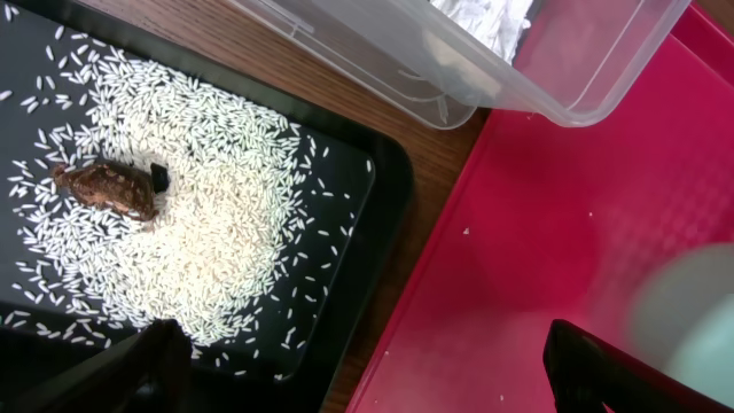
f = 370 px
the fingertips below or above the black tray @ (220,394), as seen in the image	Above
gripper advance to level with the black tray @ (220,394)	9.1 centimetres
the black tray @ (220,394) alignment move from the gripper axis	Left: 9.4 centimetres, down: 14.2 centimetres
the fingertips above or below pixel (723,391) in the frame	Above
